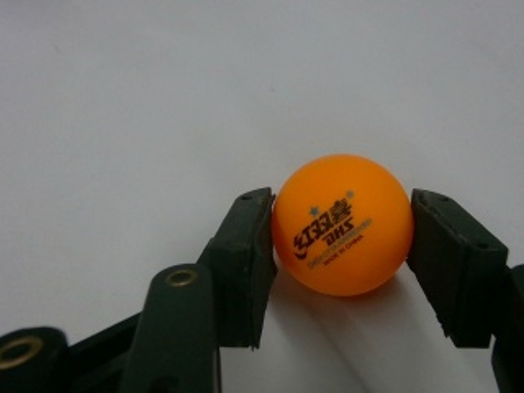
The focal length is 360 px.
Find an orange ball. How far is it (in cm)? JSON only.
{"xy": [343, 221], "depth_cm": 7.2}
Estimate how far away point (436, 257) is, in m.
0.078
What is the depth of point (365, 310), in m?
0.110
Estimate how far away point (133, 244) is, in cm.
11.2
